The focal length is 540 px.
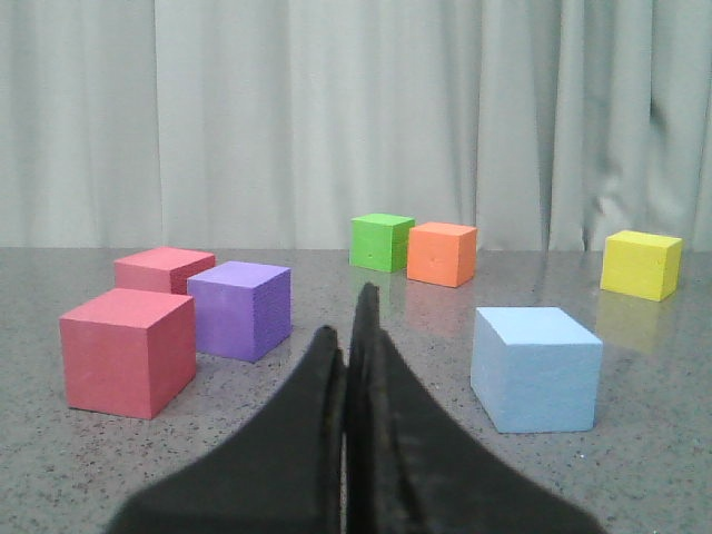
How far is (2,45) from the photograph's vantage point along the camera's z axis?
70.3cm

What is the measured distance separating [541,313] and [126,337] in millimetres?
266

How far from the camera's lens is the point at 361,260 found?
68.5cm

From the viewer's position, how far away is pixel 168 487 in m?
0.06

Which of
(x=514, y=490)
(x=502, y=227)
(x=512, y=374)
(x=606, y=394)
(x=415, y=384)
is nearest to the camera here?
(x=514, y=490)

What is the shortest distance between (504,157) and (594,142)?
141 millimetres

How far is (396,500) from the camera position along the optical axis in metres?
0.07

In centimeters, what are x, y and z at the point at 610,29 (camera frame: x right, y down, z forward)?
(34.7, -29.1, 75.3)

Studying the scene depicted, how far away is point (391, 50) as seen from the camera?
2.380 feet

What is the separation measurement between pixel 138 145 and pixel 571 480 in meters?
0.65

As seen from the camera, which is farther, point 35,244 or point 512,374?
point 35,244

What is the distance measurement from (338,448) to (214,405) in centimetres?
28.7

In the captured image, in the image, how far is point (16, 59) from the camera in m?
0.71

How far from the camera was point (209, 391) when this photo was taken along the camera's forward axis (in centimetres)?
37.5

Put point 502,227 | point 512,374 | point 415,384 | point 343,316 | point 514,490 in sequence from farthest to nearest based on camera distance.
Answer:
point 502,227 > point 343,316 > point 512,374 > point 415,384 > point 514,490

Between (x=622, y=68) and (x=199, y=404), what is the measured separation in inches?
27.63

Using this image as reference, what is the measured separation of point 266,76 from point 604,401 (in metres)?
0.56

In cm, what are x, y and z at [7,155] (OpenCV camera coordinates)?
(-46.5, -11.6, 73.1)

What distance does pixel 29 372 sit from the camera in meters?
0.40

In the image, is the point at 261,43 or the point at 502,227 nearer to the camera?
the point at 261,43

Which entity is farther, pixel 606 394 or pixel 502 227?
pixel 502 227

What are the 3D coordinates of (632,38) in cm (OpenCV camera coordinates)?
(37.1, -27.5, 74.2)

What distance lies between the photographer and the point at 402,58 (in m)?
0.73
